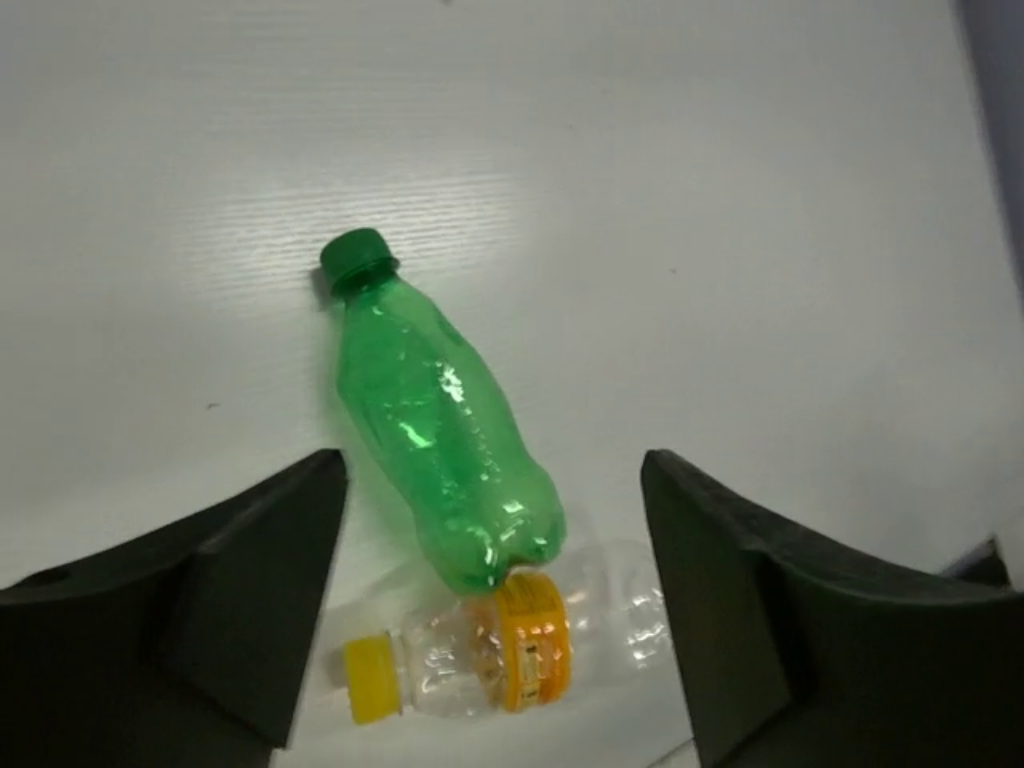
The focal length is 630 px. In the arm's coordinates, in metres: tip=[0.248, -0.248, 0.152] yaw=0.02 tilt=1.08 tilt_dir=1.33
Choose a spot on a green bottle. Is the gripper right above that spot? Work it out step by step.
Green bottle: pixel (428, 407)
Going straight down, the gripper lands at: (372, 468)
Error right in the image ≈ 0.017 m
Error up in the image ≈ 0.025 m
Image right, in the arm's axes = (cos(yaw), sin(yaw)) = (cos(0.02), sin(0.02)) = (1.000, 0.020)
Image up, in the arm's axes = (-sin(yaw), cos(yaw)) = (-0.020, 1.000)
Move = error right × image right + error up × image up = 0.017 × (1.000, 0.020) + 0.025 × (-0.020, 1.000) = (0.017, 0.025) m
Target = tip + move = (0.248, -0.248) + (0.017, 0.025) = (0.265, -0.223) m
Distance to move = √(0.017² + 0.025²) = 0.030 m
Lined up (within 0.02 m)? 0.030 ≥ 0.02, so no
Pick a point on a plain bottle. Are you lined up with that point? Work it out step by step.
Plain bottle: pixel (503, 652)
Going straight down, the gripper lands at: (372, 468)
Error right in the image ≈ 0.051 m
Error up in the image ≈ -0.075 m
Image right, in the arm's axes = (cos(yaw), sin(yaw)) = (cos(0.02), sin(0.02)) = (1.000, 0.020)
Image up, in the arm's axes = (-sin(yaw), cos(yaw)) = (-0.020, 1.000)
Move = error right × image right + error up × image up = 0.051 × (1.000, 0.020) + (-0.075) × (-0.020, 1.000) = (0.052, -0.074) m
Target = tip + move = (0.248, -0.248) + (0.052, -0.074) = (0.300, -0.322) m
Distance to move = √(0.052² + (-0.074)²) = 0.090 m
Lined up (within 0.02 m)? 0.090 ≥ 0.02, so no
